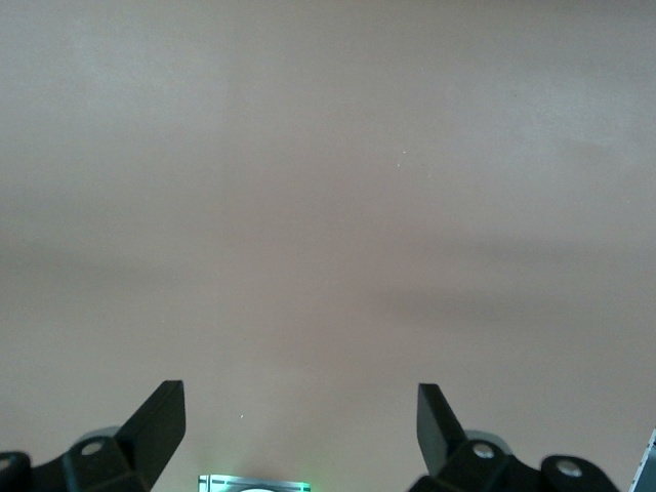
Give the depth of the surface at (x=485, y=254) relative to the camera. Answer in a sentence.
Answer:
From the look of it, the surface at (x=485, y=254) is 58.8cm from the camera.
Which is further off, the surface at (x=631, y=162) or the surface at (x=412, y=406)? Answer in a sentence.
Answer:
Of the two, the surface at (x=631, y=162) and the surface at (x=412, y=406), the farther is the surface at (x=412, y=406).
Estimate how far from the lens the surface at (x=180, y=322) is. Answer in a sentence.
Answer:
In camera coordinates, the surface at (x=180, y=322) has a depth of 61.1cm.
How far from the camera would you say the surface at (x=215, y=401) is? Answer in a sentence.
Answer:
From the look of it, the surface at (x=215, y=401) is 64.7cm from the camera.
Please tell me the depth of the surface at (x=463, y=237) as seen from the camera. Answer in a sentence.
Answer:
Relative to the camera, the surface at (x=463, y=237) sits at a depth of 58.1cm.
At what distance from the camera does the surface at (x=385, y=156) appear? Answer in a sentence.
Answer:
From the look of it, the surface at (x=385, y=156) is 55.1cm from the camera.
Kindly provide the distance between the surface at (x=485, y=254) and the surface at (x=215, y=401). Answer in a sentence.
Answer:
The 3D distance between the surface at (x=485, y=254) and the surface at (x=215, y=401) comes to 48.6cm.
